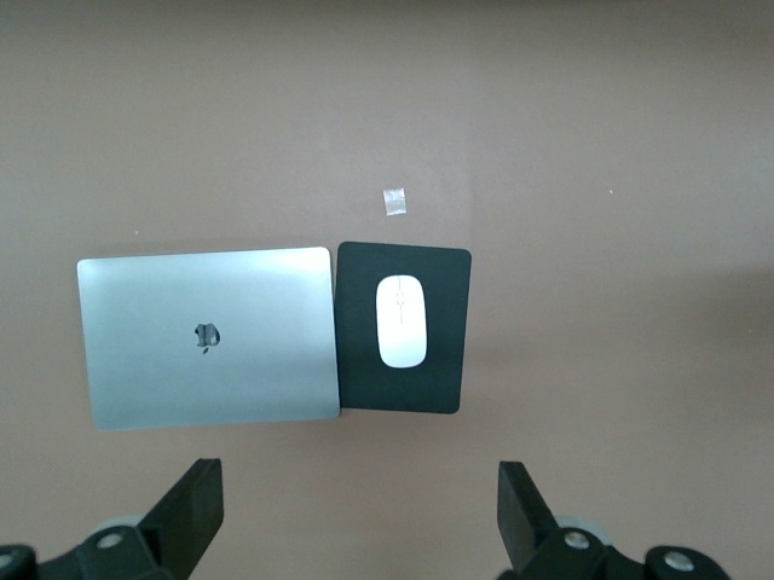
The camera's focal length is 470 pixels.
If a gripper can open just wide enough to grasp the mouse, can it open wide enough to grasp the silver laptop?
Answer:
no
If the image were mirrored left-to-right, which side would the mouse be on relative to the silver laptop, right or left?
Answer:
left
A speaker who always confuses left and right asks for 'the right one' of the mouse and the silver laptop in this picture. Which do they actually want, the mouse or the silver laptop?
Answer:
the silver laptop
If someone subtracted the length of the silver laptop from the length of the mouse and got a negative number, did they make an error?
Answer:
no
